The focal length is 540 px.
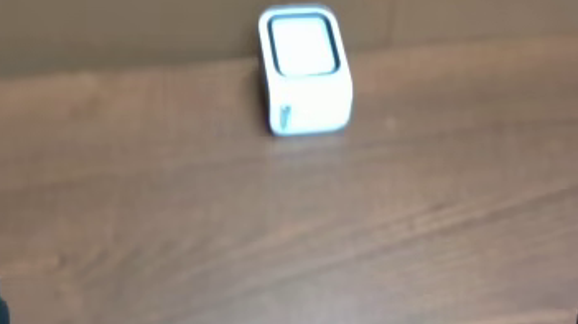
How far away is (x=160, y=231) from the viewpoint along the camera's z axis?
0.498 m

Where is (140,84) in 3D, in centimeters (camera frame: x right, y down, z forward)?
(-17.7, -9.2, 62.6)

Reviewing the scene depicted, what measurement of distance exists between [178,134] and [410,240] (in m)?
0.264

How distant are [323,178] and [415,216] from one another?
9.8 cm

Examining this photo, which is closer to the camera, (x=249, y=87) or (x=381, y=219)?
(x=381, y=219)

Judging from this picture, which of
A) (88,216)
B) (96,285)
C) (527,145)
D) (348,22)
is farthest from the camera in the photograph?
(348,22)

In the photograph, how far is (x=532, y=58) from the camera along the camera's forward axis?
71.7 centimetres

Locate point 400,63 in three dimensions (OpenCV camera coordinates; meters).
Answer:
(0.144, -0.128, 0.688)

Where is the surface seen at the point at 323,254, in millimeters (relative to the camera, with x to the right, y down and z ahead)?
(31, 83, 497)

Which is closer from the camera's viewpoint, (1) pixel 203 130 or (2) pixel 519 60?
(1) pixel 203 130

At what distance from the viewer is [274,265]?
1.592 ft

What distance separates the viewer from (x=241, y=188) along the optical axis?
0.539 metres

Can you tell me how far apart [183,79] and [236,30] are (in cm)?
9.0

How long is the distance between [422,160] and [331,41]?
0.529ft

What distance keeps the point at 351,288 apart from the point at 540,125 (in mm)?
324

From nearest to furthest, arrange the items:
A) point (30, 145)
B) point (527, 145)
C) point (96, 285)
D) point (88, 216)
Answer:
point (96, 285)
point (88, 216)
point (30, 145)
point (527, 145)

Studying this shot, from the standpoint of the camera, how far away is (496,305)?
0.479m

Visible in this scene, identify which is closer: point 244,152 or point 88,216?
point 88,216

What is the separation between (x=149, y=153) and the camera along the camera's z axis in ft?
1.832

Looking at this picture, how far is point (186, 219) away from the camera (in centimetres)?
51.0

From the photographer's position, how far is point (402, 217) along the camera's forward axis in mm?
530

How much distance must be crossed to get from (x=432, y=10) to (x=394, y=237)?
330mm

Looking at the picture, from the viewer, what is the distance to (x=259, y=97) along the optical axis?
2.054 feet
